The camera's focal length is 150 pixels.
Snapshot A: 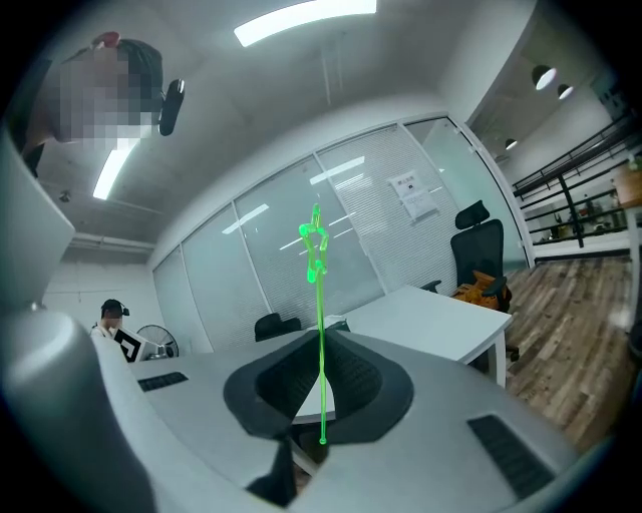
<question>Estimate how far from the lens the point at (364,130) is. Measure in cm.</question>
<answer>about 142 cm</answer>
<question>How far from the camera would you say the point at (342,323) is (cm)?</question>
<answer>about 87 cm</answer>
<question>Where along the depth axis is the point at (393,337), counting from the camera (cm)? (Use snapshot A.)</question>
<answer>about 60 cm</answer>
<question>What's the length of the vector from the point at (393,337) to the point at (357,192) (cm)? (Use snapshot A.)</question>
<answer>about 126 cm</answer>
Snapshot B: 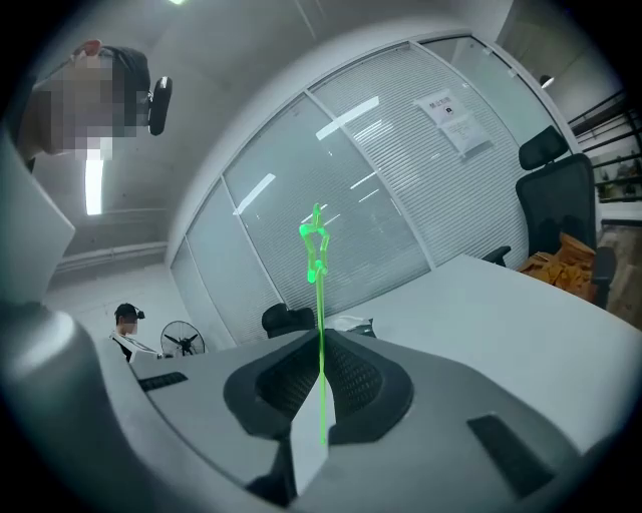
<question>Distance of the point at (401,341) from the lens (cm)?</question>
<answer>about 44 cm</answer>
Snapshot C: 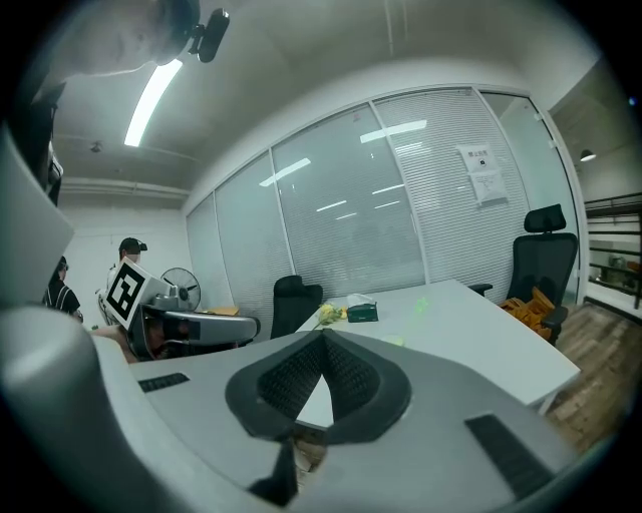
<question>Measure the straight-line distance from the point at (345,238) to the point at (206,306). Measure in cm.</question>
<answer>about 257 cm</answer>
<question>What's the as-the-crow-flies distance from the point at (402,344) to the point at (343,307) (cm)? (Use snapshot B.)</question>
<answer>about 63 cm</answer>
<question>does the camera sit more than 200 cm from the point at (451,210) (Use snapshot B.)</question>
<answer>nope</answer>
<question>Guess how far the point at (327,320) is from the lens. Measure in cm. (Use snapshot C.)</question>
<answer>about 79 cm</answer>
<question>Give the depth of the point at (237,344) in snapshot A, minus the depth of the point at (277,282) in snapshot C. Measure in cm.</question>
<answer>22 cm</answer>
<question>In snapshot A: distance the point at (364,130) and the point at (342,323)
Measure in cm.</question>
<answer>about 197 cm</answer>
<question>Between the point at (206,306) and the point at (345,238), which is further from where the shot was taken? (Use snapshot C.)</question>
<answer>the point at (206,306)</answer>
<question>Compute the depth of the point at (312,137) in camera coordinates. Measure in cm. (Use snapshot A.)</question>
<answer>about 155 cm</answer>
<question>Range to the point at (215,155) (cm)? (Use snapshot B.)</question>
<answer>about 130 cm</answer>
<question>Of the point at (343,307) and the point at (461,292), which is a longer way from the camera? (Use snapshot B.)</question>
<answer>the point at (343,307)</answer>
